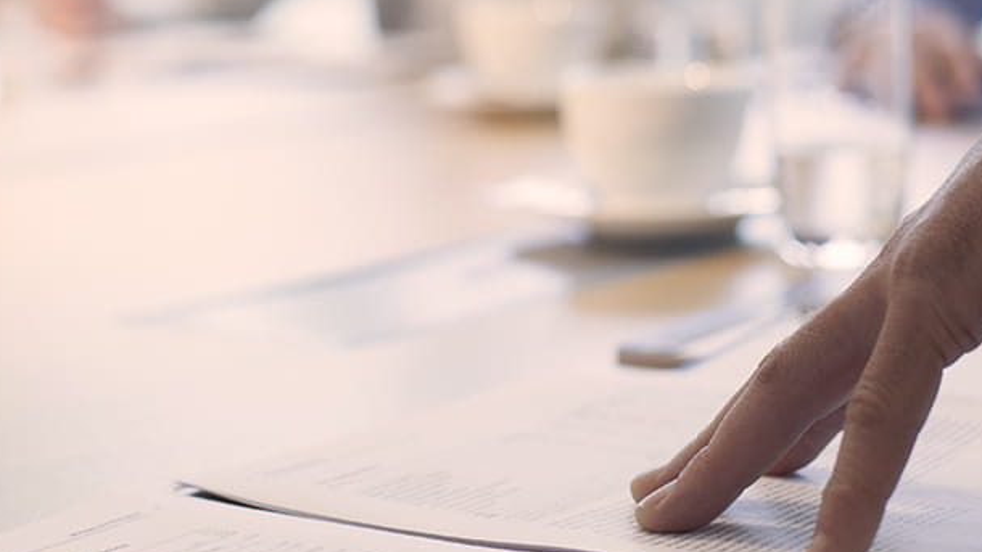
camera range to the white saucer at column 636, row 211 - 137.2 centimeters.
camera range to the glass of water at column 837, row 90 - 132.2 centimeters.
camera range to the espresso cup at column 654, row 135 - 138.3 centimeters.
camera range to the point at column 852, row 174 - 131.4 centimeters.
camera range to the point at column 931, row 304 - 92.0 centimeters.
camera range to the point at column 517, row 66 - 192.5 centimeters.
